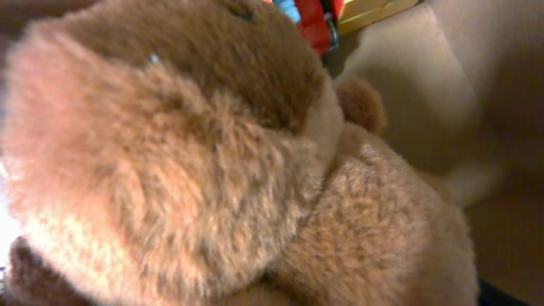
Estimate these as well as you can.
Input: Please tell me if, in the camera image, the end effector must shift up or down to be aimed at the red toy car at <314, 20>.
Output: up
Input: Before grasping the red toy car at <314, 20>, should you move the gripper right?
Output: yes
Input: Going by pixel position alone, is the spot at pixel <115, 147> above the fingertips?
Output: yes
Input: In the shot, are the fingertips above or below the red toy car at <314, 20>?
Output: below
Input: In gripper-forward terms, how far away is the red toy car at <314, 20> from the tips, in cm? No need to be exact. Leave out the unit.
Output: 7
